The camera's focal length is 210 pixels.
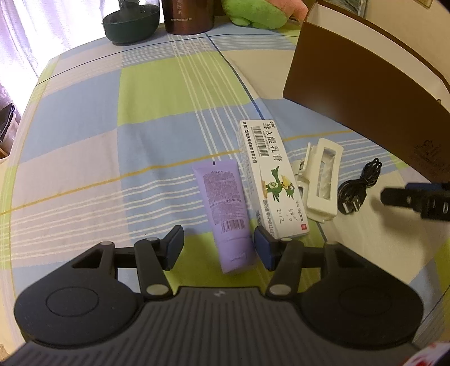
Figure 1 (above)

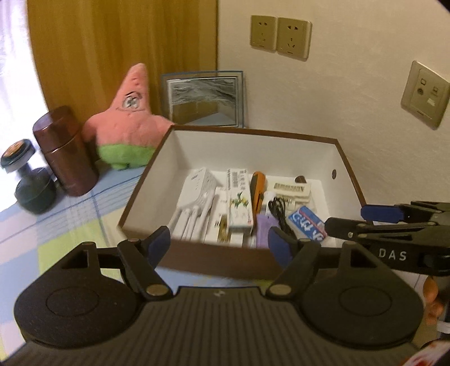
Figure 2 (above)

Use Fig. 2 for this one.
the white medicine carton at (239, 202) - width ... 1.4 inches
